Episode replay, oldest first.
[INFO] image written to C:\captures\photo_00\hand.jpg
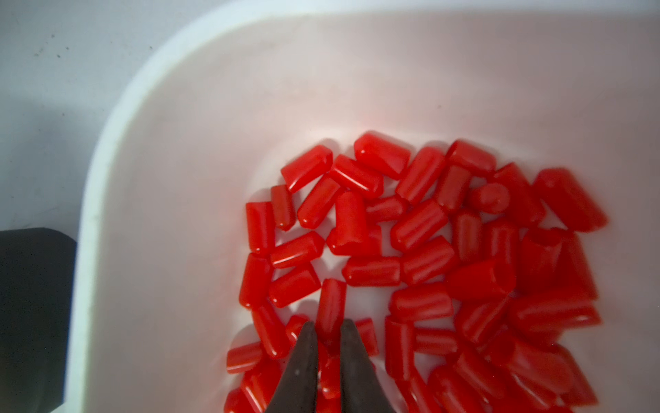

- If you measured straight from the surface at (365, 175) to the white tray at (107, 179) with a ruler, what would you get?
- 8.0 cm
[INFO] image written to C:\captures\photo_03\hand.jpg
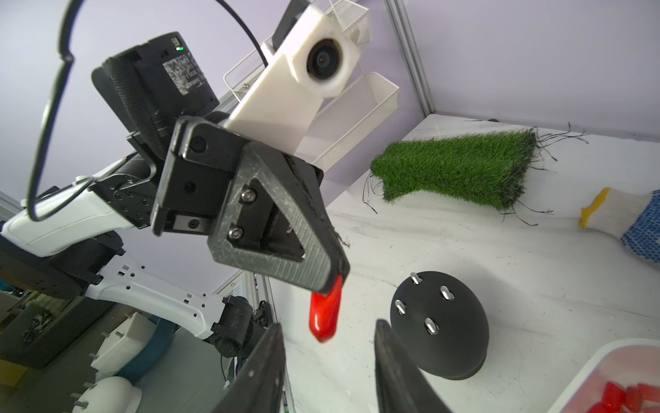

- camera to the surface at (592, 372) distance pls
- 21.1 cm
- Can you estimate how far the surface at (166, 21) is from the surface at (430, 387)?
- 70.1 cm
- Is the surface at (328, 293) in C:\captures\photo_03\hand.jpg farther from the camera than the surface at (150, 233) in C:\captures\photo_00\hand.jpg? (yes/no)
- Yes
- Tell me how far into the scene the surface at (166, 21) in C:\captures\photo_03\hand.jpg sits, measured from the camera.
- 49.6 cm
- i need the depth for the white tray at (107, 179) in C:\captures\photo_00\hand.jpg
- 5.4 cm
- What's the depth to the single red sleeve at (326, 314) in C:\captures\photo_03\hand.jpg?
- 8.9 cm
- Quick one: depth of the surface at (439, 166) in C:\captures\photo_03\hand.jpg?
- 49.2 cm
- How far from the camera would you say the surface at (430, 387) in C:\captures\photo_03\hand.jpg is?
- 6.3 cm
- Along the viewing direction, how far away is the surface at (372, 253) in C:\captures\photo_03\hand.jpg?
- 52.6 cm
